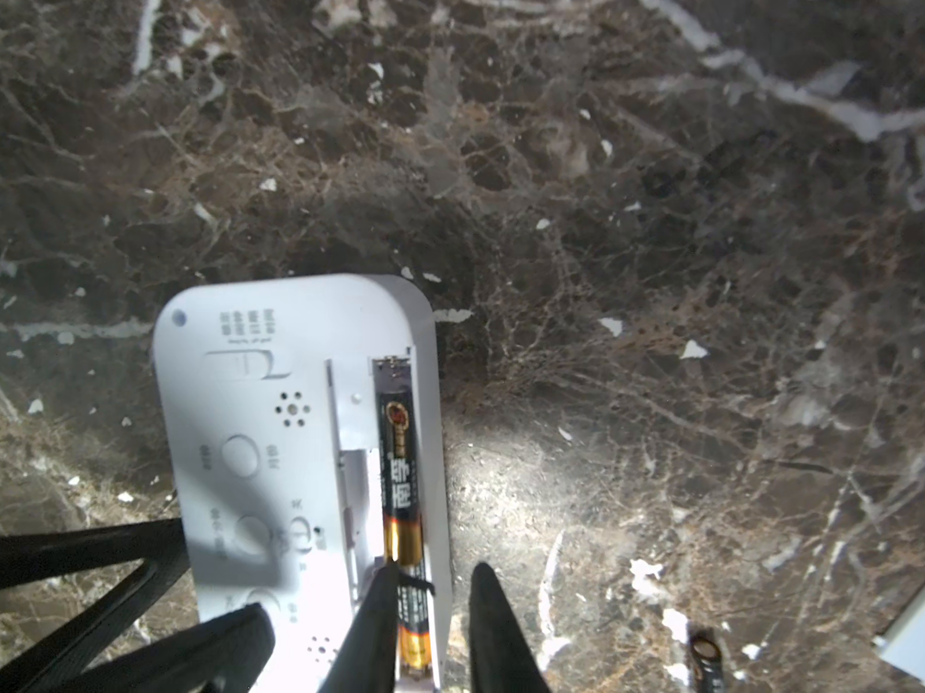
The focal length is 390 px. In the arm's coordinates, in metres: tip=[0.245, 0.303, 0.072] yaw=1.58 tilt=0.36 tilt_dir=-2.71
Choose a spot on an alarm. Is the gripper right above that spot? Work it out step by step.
Alarm: at (266, 420)
Spot straight below the gripper: (446, 519)
Offset right in the image ≈ -0.048 m
Offset up in the image ≈ 0.031 m
Image right, in the arm's axes = (cos(yaw), sin(yaw)) = (cos(1.58), sin(1.58)) = (-0.009, 1.000)
Image up, in the arm's axes = (-sin(yaw), cos(yaw)) = (-1.000, -0.009)
Move = offset right × image right + offset up × image up = -0.048 × (-0.009, 1.000) + 0.031 × (-1.000, -0.009) = (-0.031, -0.048) m
New position = tip + move = (0.245, 0.303) + (-0.031, -0.048) = (0.214, 0.255) m
Length of the move = √((-0.031)² + (-0.048)²) = 0.057 m
Lined up (within 0.02 m)? 0.057 ≥ 0.02, so no
